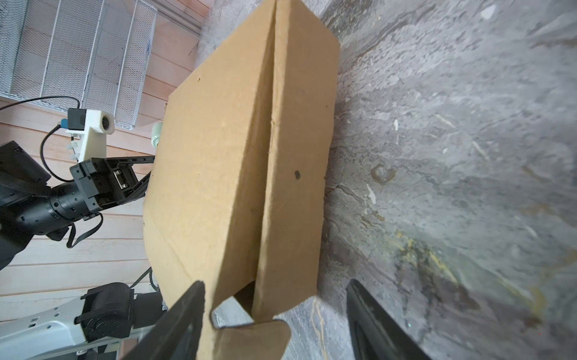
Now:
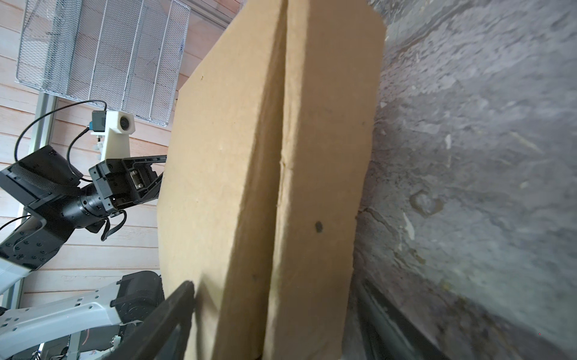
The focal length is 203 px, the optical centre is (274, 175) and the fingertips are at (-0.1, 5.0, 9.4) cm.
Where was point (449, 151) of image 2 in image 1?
[397, 132]
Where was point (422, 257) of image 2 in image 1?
[382, 216]
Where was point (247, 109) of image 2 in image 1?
[247, 90]
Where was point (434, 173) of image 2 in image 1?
[387, 150]
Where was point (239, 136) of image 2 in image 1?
[240, 109]
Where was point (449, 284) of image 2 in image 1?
[401, 232]
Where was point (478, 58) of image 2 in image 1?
[413, 62]
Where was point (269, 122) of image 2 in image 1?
[263, 98]
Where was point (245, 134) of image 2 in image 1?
[246, 106]
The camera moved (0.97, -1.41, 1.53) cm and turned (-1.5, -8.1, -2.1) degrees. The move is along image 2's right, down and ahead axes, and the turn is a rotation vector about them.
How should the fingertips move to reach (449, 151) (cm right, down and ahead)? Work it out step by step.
Match in image 1: (397, 132)
Lens distortion: small
Corrected for the turn = (397, 132) rotated by (1.5, 8.1, 2.1) degrees = (443, 127)
Disparity in y = 127 - 151 = -24 px
Pixels from centre = 127 - 175 = -48 px
Depth = (focal length × move down - pixels from centre × move ahead) / disparity = (203 × (-1.41) - (-48) × 1.53) / (-24) = (-286.23 - (-73.44)) / (-24) = -212.79 / (-24) = 8.9 cm
Right of the camera = (x - centre x) × depth / focal length = (449 - 274) × 8.9 / 203 = 7.7 cm
Down from the camera = (y - centre y) × depth / focal length = (151 - 175) × 8.9 / 203 = -1.1 cm
From the fingertips = (right, down, depth) - fingertips = (7.7, -1.1, 8.9) - (-0.1, 5.0, 9.4) = (7.8, -6.1, -0.5) cm
Would the fingertips close on that exact spot? no
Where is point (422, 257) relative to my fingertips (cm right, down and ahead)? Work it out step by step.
Match in image 1: (382, 216)
Lens distortion: small
Corrected for the turn = (382, 216) rotated by (1.5, 8.1, 2.1) degrees = (420, 219)
Disparity in y = 219 - 257 = -38 px
Pixels from centre = 219 - 175 = 44 px
Depth = (focal length × move down - pixels from centre × move ahead) / disparity = (203 × (-1.41) - 44 × 1.53) / (-38) = (-286.23 - 67.32) / (-38) = -353.55 / (-38) = 9.3 cm
Right of the camera ≈ 6.8 cm
Down from the camera ≈ 3.5 cm
From the fingertips = (right, down, depth) - fingertips = (6.8, 3.5, 9.3) - (-0.1, 5.0, 9.4) = (6.9, -1.5, -0.1) cm
Would the fingertips close on that exact spot? no
